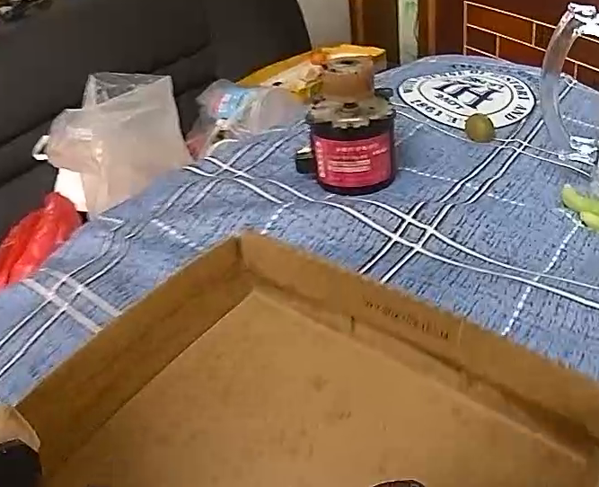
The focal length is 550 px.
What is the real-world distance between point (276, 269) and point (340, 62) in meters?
0.148

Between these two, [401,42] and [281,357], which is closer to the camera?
[281,357]

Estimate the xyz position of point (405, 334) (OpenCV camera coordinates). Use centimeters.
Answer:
(4.6, 4.0, 23.6)

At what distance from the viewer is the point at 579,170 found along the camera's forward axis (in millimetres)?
376

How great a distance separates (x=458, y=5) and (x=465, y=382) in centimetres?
105.8

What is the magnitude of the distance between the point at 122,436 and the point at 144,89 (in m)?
0.680

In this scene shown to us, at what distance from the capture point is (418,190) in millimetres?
369

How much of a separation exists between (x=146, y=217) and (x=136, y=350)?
134 millimetres

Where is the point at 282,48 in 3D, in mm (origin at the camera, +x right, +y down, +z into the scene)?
(-50, -461, 1248)

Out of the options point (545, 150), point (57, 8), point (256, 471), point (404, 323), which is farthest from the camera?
point (57, 8)

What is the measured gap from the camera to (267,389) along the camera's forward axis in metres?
0.245

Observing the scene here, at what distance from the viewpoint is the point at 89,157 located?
2.314 ft

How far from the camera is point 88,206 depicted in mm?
756

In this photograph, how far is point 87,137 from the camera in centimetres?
69.5

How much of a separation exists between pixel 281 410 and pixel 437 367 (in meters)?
0.072

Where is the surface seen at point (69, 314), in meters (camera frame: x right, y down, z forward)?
(-0.138, 0.036, 0.309)

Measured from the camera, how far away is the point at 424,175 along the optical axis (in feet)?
1.271

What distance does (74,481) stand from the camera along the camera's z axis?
0.713ft

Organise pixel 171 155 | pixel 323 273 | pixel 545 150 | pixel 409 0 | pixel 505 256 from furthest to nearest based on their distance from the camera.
pixel 409 0
pixel 171 155
pixel 545 150
pixel 505 256
pixel 323 273

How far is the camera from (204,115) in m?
1.023

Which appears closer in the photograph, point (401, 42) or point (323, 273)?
point (323, 273)

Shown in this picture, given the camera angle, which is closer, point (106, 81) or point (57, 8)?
point (106, 81)

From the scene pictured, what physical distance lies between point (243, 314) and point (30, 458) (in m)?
0.156
